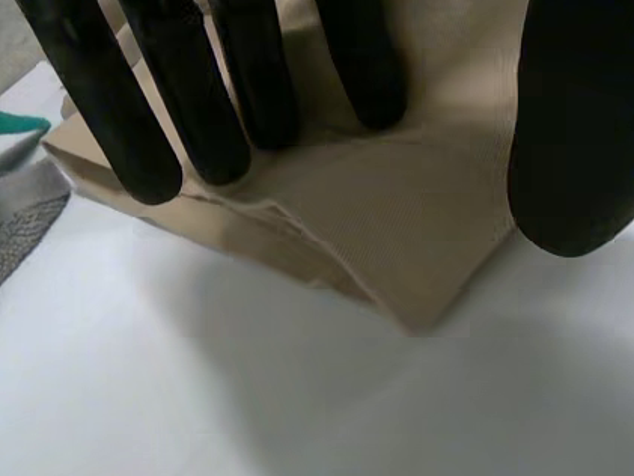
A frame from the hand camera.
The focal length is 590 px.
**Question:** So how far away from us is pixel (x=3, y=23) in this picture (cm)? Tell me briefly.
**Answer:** Pixel (x=3, y=23) lies at roughly 55.3 cm from the camera.

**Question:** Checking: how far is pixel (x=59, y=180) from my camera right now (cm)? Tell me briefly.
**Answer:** From the lens, pixel (x=59, y=180) is about 27.0 cm away.

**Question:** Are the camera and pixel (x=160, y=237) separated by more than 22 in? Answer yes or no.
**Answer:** no

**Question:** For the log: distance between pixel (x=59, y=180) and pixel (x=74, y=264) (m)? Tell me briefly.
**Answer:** Pixel (x=59, y=180) and pixel (x=74, y=264) are 0.057 m apart.

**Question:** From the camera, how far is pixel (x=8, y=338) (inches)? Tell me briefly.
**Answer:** From the viewpoint of this photo, pixel (x=8, y=338) is 8.5 in away.

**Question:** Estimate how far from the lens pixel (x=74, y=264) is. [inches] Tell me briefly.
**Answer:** From the lens, pixel (x=74, y=264) is about 9.2 in away.

